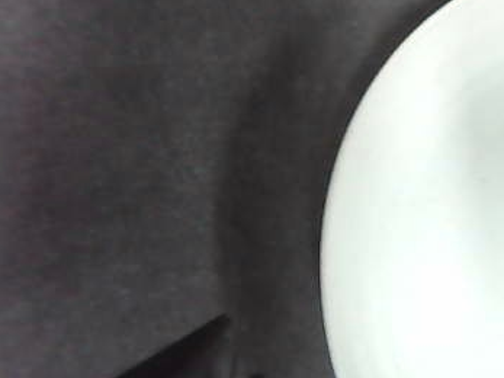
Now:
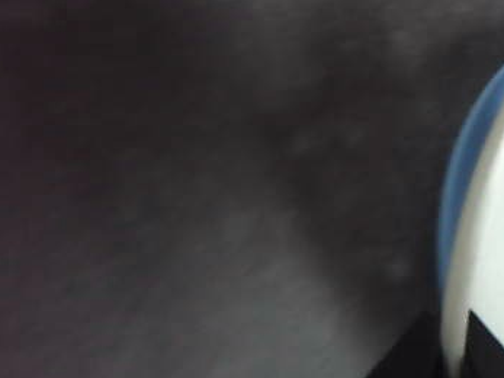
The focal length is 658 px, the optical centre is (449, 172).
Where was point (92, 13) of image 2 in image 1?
out of view
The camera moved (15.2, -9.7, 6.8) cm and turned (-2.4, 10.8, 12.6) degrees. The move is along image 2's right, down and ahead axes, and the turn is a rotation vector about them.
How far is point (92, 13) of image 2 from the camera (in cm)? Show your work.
Match in image 1: out of view, so can't triangulate
Depth by eye ≈ 21.8 cm
